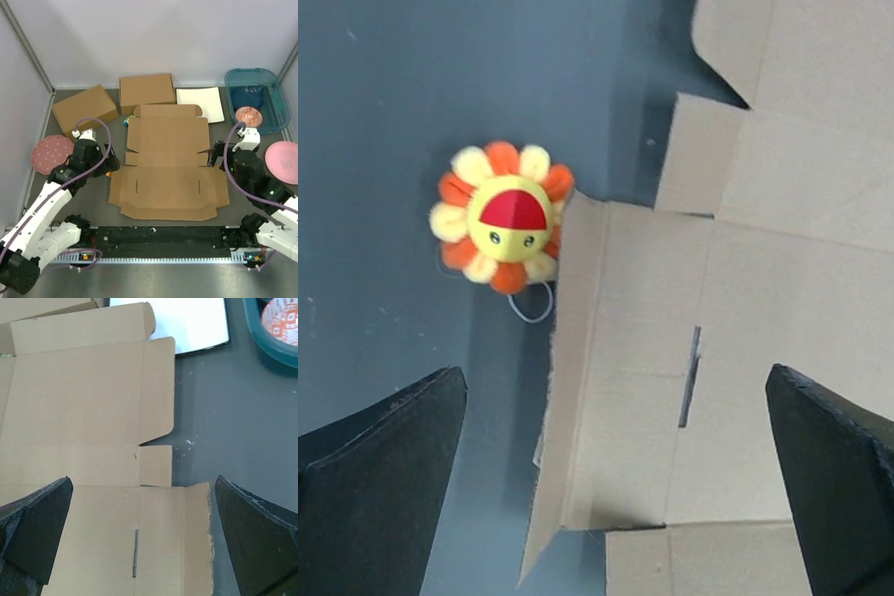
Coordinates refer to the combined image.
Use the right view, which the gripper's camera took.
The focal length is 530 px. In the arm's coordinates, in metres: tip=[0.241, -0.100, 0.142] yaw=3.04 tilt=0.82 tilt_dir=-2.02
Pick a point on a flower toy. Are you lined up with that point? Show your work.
Flower toy: at (503, 218)
Going straight down, the gripper lands at: (554, 340)
Error right in the image ≈ -0.015 m
Error up in the image ≈ 0.053 m
Image right, in the arm's axes = (cos(yaw), sin(yaw)) = (cos(3.04), sin(3.04)) = (-0.995, 0.101)
Image up, in the arm's axes = (-sin(yaw), cos(yaw)) = (-0.101, -0.995)
Move = error right × image right + error up × image up = -0.015 × (-0.995, 0.101) + 0.053 × (-0.101, -0.995) = (0.010, -0.054) m
Target = tip + move = (0.241, -0.100) + (0.010, -0.054) = (0.251, -0.154) m
Length of the move = √(0.010² + (-0.054)²) = 0.055 m
Lined up (within 0.02 m)? 0.055 ≥ 0.02, so no
